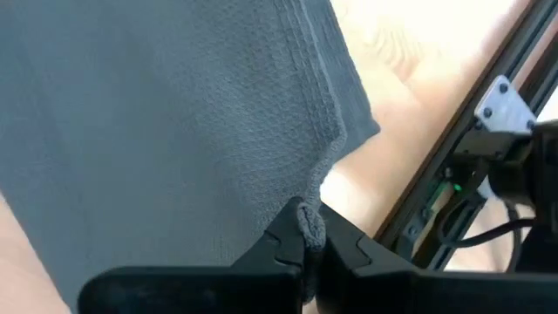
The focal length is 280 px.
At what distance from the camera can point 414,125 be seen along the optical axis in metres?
0.276

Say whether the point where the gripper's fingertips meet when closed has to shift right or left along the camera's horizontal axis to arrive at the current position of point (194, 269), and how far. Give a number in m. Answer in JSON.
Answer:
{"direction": "left", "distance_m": 0.022}

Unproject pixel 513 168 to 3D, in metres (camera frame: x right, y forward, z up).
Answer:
(0.175, 0.212, -0.008)

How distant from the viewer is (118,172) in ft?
0.640

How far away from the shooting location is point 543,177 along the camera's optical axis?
179mm

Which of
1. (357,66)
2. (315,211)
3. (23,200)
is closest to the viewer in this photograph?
(315,211)

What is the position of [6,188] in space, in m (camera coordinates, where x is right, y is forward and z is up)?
(-0.175, 0.178, -0.019)

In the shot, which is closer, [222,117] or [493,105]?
[222,117]

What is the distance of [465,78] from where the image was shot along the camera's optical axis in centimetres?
29.0

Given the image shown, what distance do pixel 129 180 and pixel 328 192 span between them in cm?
15.8

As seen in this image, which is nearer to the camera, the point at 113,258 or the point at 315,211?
the point at 315,211

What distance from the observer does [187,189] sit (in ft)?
0.649

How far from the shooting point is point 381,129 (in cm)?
26.5

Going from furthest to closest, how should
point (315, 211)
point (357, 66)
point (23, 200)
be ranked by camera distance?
1. point (357, 66)
2. point (23, 200)
3. point (315, 211)

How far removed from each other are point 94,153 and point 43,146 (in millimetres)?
31

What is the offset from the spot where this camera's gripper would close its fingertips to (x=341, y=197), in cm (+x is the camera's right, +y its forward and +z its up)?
(4.3, 14.7, -1.7)

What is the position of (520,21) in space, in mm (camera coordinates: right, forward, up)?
(256, 302, 147)

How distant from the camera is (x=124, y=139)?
0.195 meters

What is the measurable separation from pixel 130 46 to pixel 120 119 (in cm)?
5.0

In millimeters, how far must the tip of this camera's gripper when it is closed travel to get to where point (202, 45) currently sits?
140

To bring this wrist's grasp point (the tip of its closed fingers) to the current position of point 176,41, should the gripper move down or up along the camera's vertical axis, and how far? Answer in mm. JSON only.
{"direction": "up", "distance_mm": 98}

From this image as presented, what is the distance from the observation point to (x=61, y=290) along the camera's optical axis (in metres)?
0.191

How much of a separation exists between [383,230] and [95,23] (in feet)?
0.928

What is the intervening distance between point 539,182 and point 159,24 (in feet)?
0.897

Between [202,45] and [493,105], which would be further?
[493,105]

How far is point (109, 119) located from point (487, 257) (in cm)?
37.4

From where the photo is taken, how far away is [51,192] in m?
0.186
